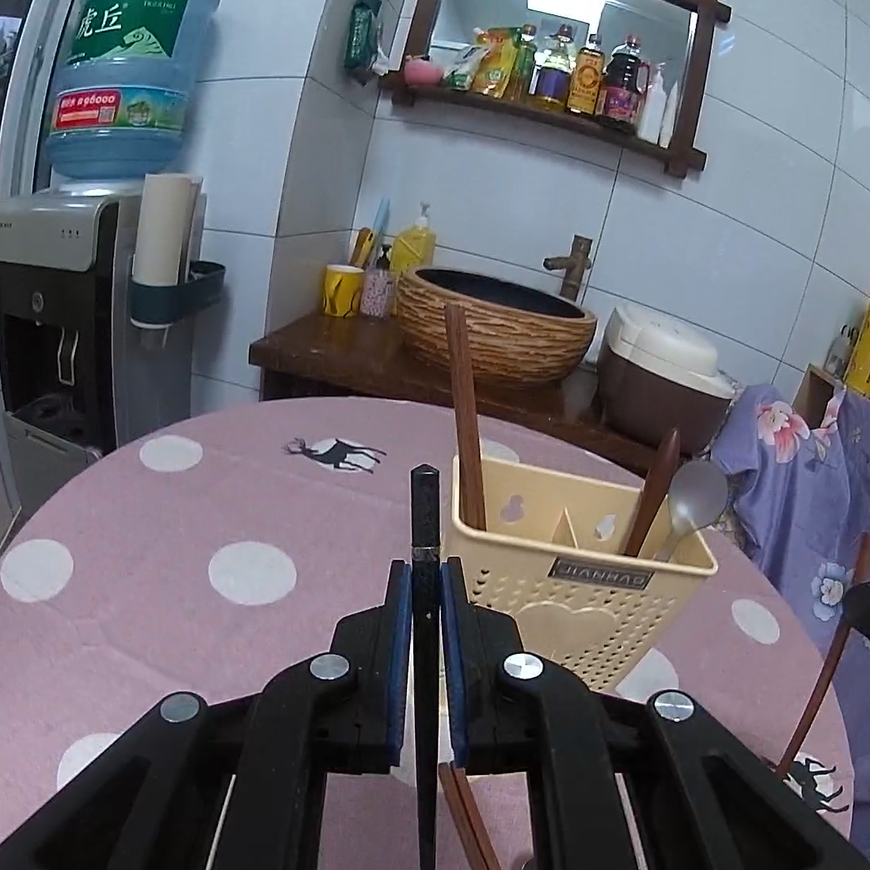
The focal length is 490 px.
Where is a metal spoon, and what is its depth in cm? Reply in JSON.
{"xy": [700, 484], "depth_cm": 24.1}
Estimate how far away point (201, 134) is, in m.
0.688
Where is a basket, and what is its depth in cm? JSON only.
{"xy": [590, 605], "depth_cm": 22.2}
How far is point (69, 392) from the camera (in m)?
0.682
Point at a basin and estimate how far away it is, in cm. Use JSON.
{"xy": [528, 334], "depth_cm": 74.3}
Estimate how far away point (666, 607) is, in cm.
22.2
